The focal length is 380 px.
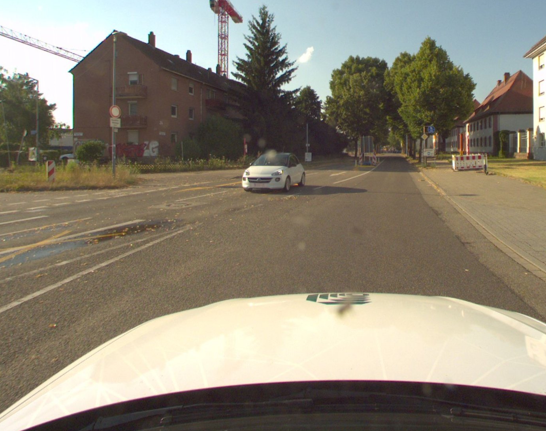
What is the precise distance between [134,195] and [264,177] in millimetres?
4706

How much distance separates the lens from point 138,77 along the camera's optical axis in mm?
37442

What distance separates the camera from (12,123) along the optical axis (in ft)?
179

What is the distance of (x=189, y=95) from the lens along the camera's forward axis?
4210 centimetres

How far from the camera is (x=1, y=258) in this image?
6.37 meters

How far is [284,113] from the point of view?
43179 millimetres

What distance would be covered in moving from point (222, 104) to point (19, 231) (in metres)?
41.1

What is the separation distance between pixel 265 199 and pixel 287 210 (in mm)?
2510

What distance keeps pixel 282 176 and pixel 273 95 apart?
1215 inches

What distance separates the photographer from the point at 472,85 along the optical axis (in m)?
28.3

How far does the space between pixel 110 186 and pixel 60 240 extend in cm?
1141

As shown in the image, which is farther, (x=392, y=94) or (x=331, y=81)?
(x=331, y=81)

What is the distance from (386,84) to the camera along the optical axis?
2203 inches

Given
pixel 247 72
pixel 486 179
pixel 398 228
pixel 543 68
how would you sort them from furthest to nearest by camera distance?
pixel 247 72
pixel 543 68
pixel 486 179
pixel 398 228

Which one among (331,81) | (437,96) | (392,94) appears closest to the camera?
(437,96)

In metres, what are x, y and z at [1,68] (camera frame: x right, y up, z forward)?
(-36.43, 20.04, 55.78)

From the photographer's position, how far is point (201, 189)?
16124 mm

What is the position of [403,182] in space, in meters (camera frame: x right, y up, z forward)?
(6.66, 1.59, 18.78)

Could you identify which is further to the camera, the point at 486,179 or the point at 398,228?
the point at 486,179

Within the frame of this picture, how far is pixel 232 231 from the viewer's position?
760 cm

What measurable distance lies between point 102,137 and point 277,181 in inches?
1224

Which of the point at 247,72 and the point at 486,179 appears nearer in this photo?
the point at 486,179

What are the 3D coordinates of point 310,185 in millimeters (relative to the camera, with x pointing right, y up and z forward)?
(1711, 1305, 16938)
